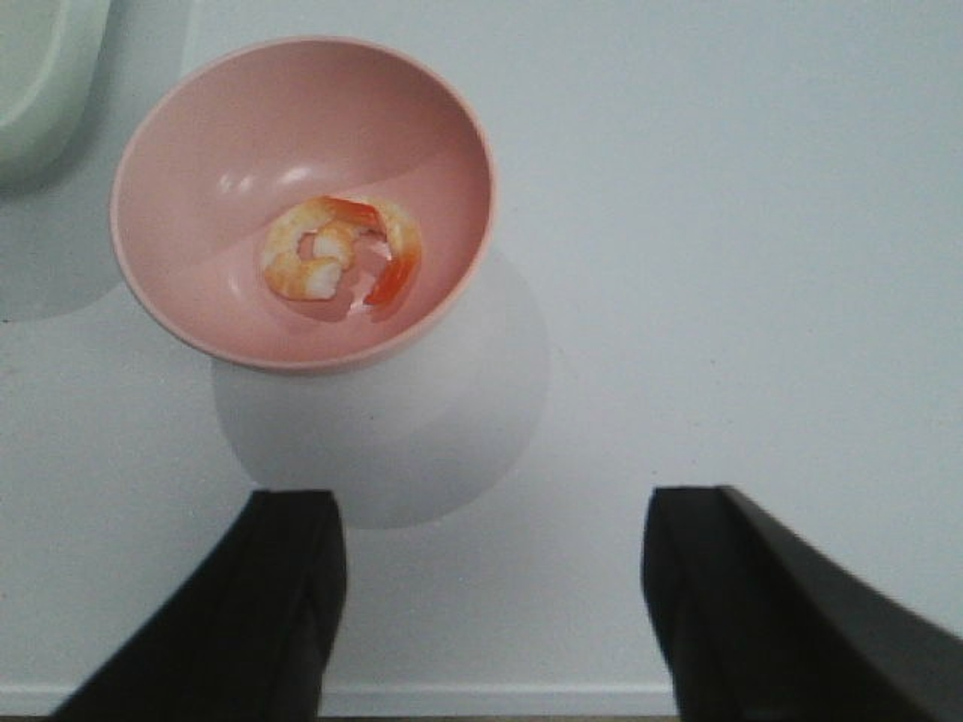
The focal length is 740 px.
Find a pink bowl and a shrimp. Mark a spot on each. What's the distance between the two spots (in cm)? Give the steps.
Pink bowl: pixel (289, 121), depth ≈ 30.3 cm
Shrimp: pixel (306, 256), depth ≈ 30.3 cm
Offset in the image plane ≈ 5.6 cm
Depth offset = 30.3 − 30.3 = 0.0 cm
Total distance = √(offset in the image plane² + depth offset²) = √(5.6² + 0.0²) = 5.6 cm
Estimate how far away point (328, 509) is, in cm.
10.1
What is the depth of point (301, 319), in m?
0.300
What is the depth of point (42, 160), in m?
0.298
